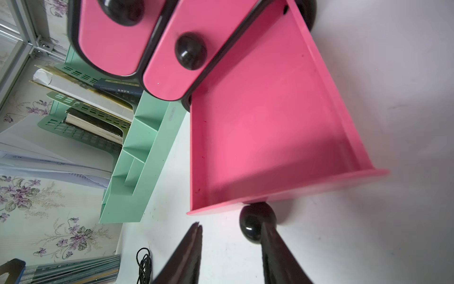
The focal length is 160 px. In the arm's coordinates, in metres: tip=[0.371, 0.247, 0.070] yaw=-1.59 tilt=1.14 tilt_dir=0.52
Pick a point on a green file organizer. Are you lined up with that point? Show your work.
Green file organizer: pixel (144, 159)
Where the gripper would land, going straight down: (287, 228)
Error right in the image ≈ -0.339 m
Error up in the image ≈ 0.131 m
Image right, in the arm's axes = (cos(yaw), sin(yaw)) = (cos(-1.59), sin(-1.59)) = (-0.019, -1.000)
Image up, in the arm's axes = (-sin(yaw), cos(yaw)) = (1.000, -0.019)
Move = error right * image right + error up * image up = -0.339 * (-0.019, -1.000) + 0.131 * (1.000, -0.019) = (0.137, 0.337) m
New position = tip + move = (0.371, 0.247) + (0.137, 0.337) = (0.508, 0.584) m
Length of the move = sqrt(0.137^2 + 0.337^2) = 0.364 m
Lined up (within 0.02 m)? 0.364 >= 0.02, so no
